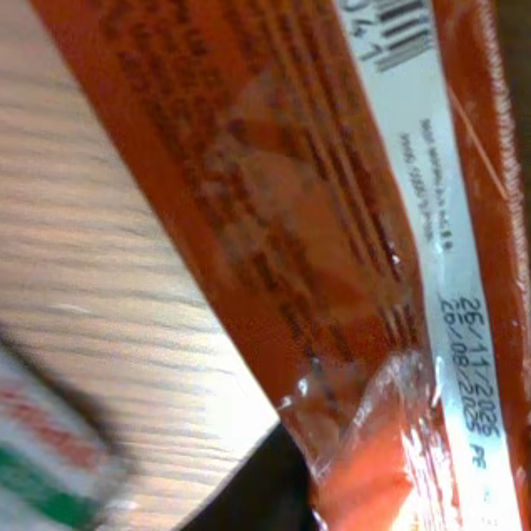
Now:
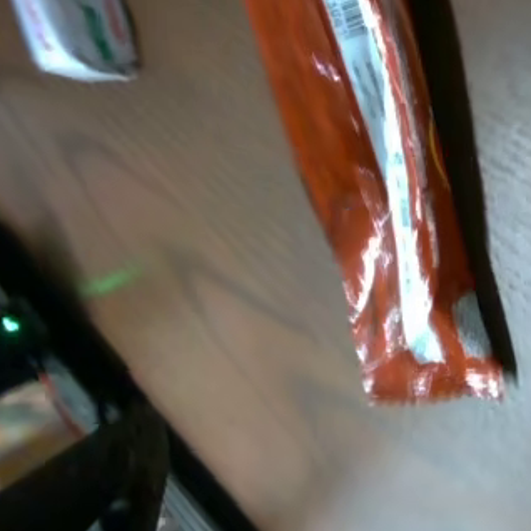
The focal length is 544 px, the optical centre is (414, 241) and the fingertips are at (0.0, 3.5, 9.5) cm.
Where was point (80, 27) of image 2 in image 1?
out of view
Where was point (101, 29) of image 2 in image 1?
[39, 478]
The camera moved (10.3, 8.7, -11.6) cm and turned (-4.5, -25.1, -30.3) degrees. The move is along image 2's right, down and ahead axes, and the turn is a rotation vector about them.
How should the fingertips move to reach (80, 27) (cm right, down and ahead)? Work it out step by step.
Match in image 1: out of view, so can't triangulate
Depth by eye: about 22.0 cm
Right of the camera: about -13.7 cm
Down from the camera: about -8.8 cm
From the fingertips = (right, down, depth) - fingertips = (-13.7, -8.8, 22.0) - (0.0, 3.5, 9.5) = (-13.7, -12.3, 12.5) cm
Between the fingers? no
